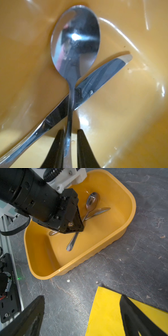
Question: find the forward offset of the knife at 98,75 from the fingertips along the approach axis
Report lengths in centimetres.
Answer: 1.3cm

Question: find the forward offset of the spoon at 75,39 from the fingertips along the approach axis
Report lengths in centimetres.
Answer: 1.1cm

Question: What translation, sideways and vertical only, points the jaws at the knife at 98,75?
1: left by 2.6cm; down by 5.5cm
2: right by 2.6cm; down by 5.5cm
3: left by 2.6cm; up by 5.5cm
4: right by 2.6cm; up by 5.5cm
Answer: 4

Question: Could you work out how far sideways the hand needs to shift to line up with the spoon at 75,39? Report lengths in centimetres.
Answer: right by 0.5cm

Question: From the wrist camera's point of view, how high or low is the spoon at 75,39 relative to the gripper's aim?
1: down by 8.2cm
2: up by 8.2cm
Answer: 2

